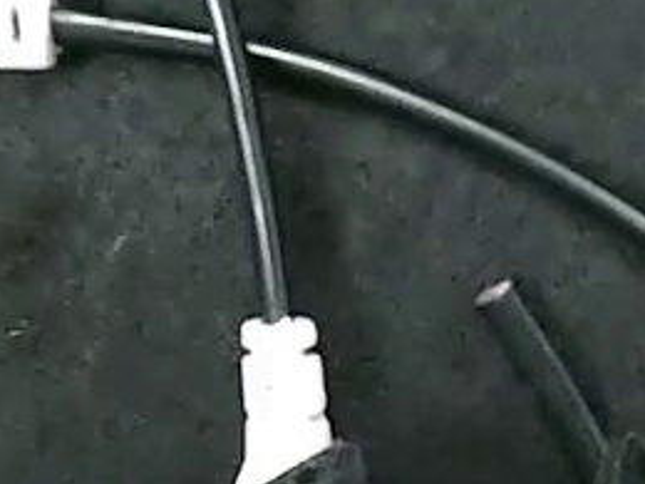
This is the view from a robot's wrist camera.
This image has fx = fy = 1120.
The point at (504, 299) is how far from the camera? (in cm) The point at (504, 299) sits about 12.5 cm away.
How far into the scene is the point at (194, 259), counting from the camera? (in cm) Approximately 12.9 cm.
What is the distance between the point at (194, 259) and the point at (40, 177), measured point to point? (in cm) ~1.9 cm
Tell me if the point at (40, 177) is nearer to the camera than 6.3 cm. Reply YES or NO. NO
